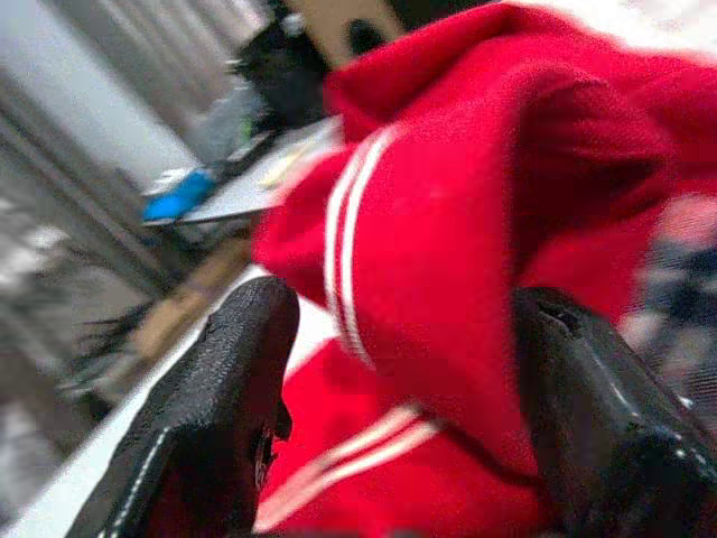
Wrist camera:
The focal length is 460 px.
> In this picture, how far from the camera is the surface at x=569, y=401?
Seen from the camera, the surface at x=569, y=401 lies at a depth of 2.7 inches.
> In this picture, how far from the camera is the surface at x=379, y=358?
Seen from the camera, the surface at x=379, y=358 lies at a depth of 4.3 inches.
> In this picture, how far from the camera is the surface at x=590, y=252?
Seen from the camera, the surface at x=590, y=252 lies at a depth of 4.1 inches.
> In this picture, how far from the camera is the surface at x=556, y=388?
Seen from the camera, the surface at x=556, y=388 lies at a depth of 2.9 inches.
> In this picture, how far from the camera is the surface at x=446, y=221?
Seen from the camera, the surface at x=446, y=221 lies at a depth of 3.4 inches.
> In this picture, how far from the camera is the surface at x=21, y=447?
Seen from the camera, the surface at x=21, y=447 lies at a depth of 37.8 inches.
